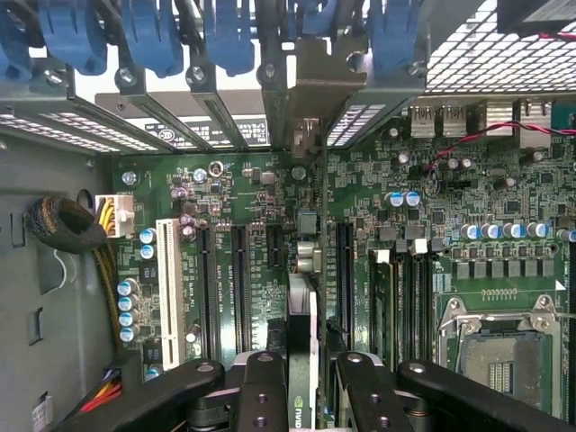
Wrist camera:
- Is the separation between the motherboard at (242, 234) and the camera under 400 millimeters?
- Yes.
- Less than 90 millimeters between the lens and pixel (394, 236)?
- No.
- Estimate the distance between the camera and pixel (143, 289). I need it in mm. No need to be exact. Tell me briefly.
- Its depth is about 211 millimeters.
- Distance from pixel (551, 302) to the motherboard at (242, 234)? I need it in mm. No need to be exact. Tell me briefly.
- About 195 millimeters, straight-line.
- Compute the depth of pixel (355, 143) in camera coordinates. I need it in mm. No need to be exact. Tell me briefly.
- Estimated at 196 millimeters.
